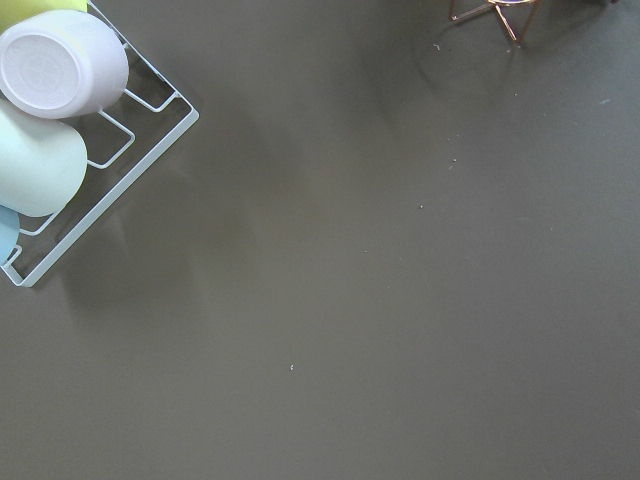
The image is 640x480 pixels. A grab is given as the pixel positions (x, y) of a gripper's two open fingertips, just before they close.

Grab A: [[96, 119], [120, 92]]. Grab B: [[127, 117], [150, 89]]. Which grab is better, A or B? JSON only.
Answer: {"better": "B", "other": "misses"}

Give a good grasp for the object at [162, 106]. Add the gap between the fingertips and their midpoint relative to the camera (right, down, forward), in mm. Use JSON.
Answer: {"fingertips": [[123, 124], [187, 64]], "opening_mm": 80, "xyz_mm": [-151, -136, 425]}

